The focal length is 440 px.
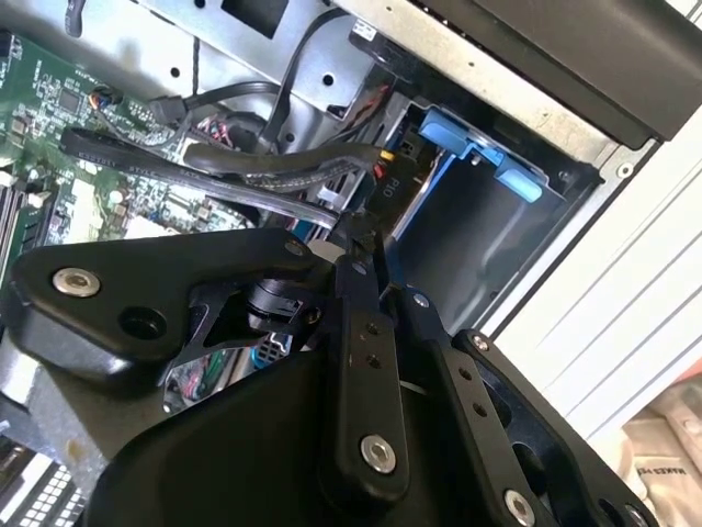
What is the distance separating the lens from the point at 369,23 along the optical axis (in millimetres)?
121

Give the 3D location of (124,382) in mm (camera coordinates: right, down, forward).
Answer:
(-34, 18, 65)

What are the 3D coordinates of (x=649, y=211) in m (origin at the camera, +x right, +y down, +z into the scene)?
(0.223, -0.038, 0.320)

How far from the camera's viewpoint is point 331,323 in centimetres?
9.4

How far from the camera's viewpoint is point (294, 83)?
193 millimetres

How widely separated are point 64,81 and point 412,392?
0.961 ft

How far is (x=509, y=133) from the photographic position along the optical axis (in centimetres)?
14.2

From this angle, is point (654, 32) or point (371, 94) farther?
point (371, 94)

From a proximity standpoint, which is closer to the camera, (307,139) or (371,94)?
(371,94)

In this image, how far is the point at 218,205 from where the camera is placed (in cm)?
29.8

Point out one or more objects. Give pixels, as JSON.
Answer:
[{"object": "black flat cable", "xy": [219, 164]}]

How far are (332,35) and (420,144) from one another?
70mm

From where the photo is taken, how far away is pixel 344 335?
0.086m

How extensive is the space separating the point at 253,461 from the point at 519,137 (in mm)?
128

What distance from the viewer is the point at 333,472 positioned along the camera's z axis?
0.199ft

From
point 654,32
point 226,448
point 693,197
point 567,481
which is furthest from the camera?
point 693,197

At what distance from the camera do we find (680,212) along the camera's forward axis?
320 mm
